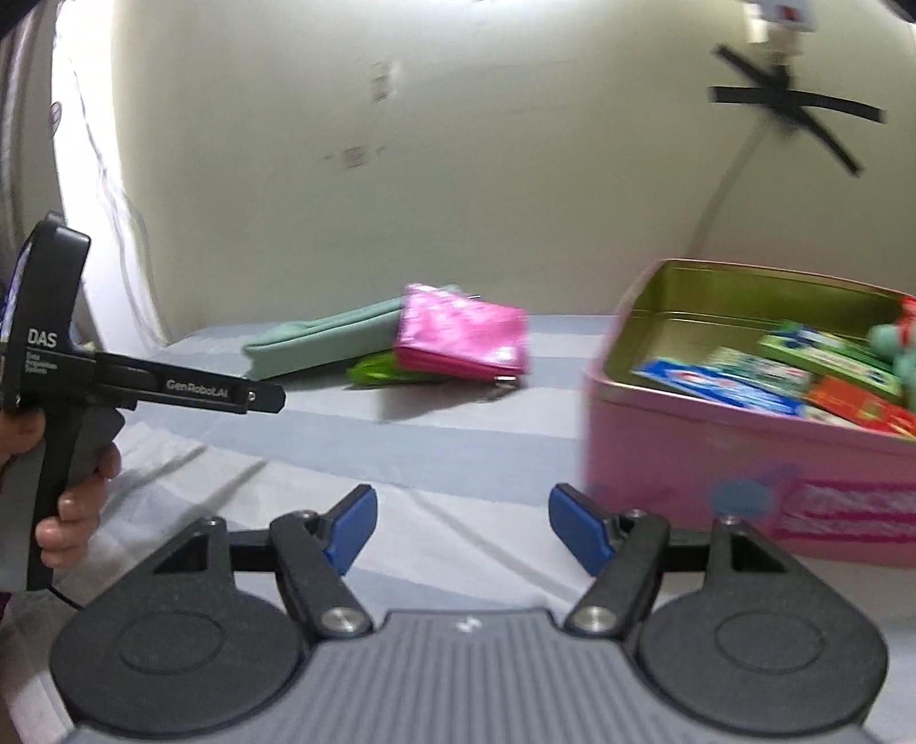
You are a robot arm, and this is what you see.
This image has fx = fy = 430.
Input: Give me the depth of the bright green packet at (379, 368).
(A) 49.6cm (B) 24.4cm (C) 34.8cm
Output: C
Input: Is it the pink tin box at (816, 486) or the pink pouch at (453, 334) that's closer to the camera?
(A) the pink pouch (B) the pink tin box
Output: B
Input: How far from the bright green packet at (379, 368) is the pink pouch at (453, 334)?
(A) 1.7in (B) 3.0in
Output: B
